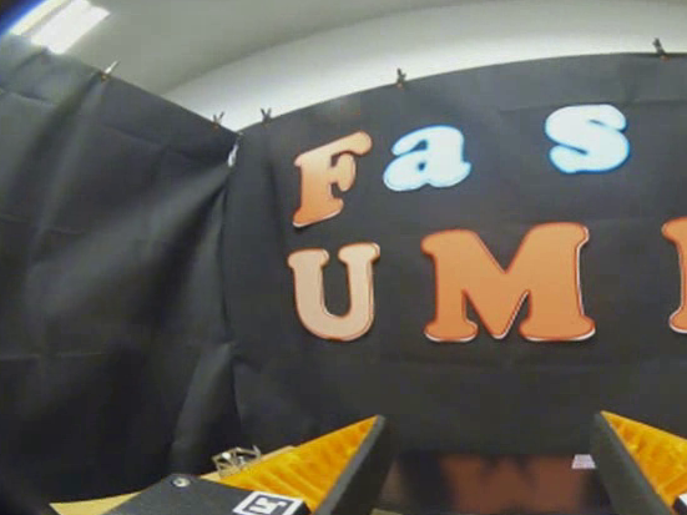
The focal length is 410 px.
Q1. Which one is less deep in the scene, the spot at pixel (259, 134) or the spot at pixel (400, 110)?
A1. spot at pixel (400, 110)

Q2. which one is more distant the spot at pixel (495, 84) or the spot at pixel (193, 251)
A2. spot at pixel (193, 251)

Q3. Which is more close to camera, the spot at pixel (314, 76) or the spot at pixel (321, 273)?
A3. spot at pixel (321, 273)

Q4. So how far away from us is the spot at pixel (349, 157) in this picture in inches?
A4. 46.2

